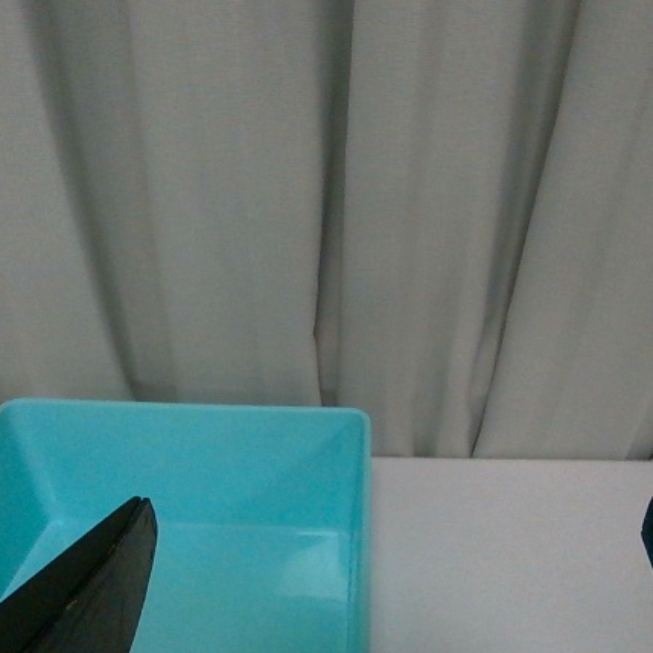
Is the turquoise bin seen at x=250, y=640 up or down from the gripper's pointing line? down
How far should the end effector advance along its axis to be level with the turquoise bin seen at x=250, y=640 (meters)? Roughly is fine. 0.16 metres
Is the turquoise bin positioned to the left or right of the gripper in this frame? left
